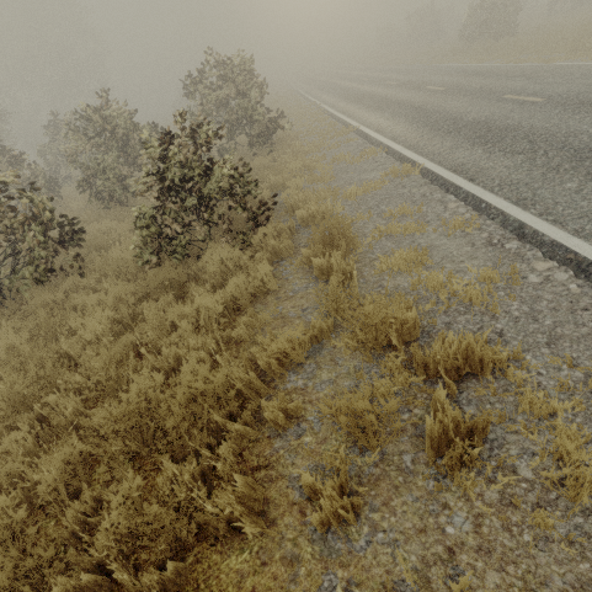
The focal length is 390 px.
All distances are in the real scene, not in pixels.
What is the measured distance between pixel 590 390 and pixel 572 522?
119cm

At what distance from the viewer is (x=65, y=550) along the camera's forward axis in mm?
3192

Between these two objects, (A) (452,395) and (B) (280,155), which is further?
(B) (280,155)

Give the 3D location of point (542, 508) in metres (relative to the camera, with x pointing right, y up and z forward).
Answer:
(1.49, -1.31, 2.55)

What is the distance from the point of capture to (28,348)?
203 inches

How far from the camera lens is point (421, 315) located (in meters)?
4.60

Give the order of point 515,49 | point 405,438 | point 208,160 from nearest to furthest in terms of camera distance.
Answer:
point 405,438 < point 208,160 < point 515,49

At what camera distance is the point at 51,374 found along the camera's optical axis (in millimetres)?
4849

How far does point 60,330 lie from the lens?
599 centimetres

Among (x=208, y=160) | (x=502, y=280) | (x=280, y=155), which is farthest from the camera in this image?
(x=280, y=155)

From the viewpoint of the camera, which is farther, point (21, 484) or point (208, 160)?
point (208, 160)

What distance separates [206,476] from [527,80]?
1495 cm

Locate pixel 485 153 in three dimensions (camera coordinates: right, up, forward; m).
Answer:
(3.71, 2.83, 8.20)

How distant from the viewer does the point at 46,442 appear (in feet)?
14.1

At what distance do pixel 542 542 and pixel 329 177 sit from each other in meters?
8.52

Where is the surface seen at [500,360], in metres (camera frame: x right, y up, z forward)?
(1.81, -0.57, 3.70)

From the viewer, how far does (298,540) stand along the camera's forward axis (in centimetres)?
282

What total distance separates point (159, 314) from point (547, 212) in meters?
5.56

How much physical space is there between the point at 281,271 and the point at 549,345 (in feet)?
12.2

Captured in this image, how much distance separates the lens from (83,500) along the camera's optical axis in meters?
3.36

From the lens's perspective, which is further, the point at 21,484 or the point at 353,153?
the point at 353,153

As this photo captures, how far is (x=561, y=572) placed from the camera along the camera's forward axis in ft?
7.74
